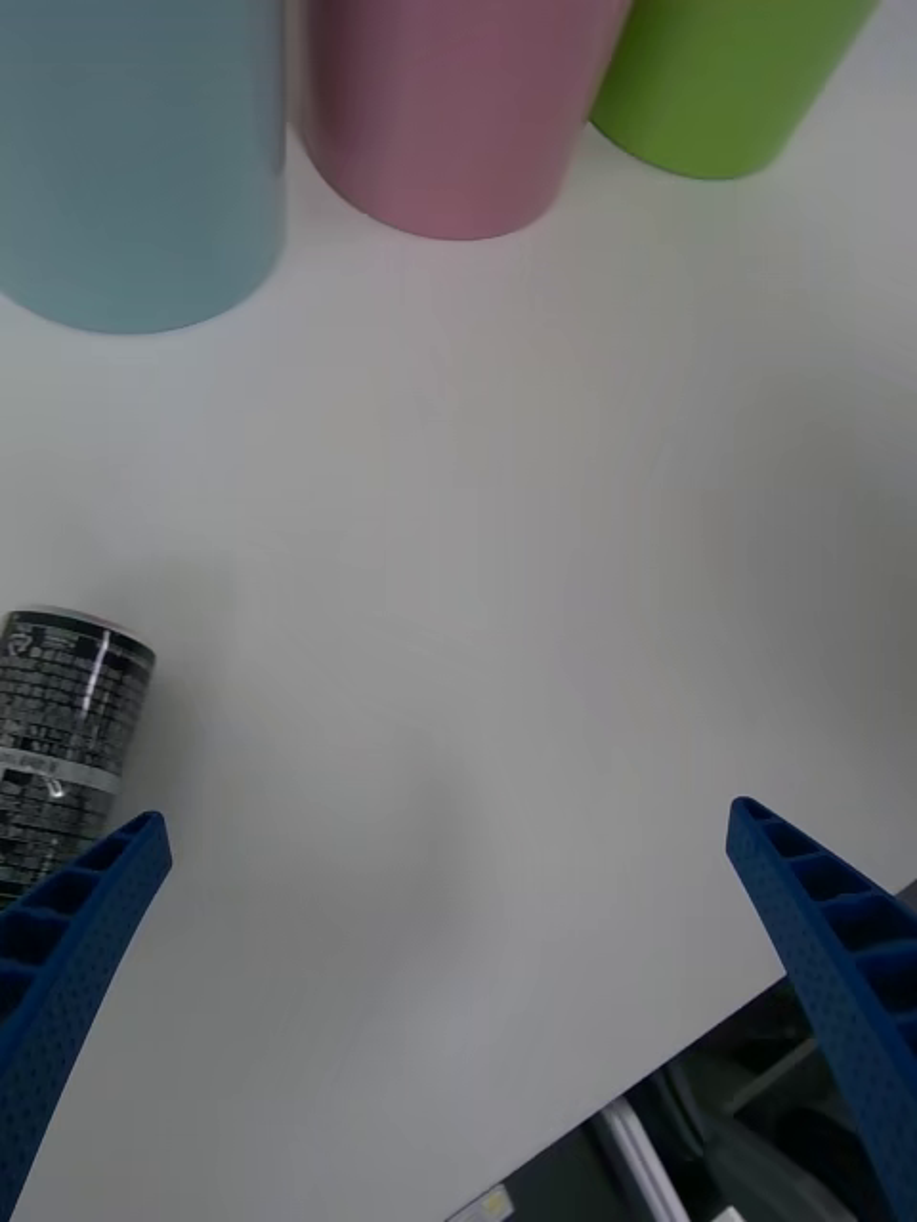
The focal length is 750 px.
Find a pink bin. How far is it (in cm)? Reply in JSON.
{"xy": [451, 115], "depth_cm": 32.7}
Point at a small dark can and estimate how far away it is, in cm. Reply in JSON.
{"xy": [58, 766], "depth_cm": 23.2}
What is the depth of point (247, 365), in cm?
34.1
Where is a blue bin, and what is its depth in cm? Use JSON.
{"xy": [144, 170], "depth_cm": 26.6}
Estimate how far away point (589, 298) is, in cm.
39.0
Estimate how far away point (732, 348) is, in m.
0.39
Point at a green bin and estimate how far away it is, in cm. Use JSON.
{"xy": [726, 79], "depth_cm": 38.3}
